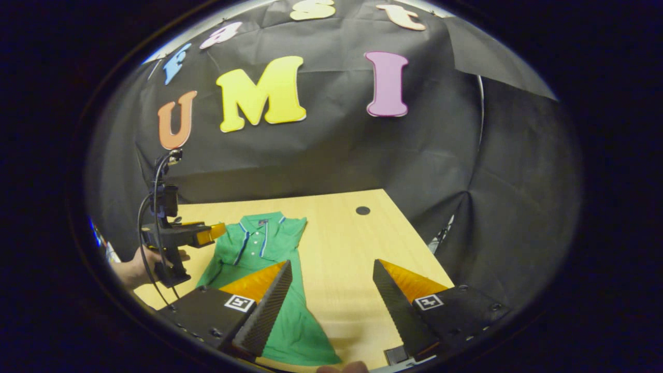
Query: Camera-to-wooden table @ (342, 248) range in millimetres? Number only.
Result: 449
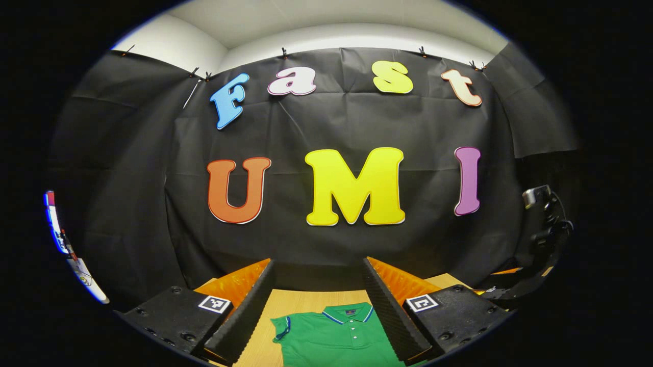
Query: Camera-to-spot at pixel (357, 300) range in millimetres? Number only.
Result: 422
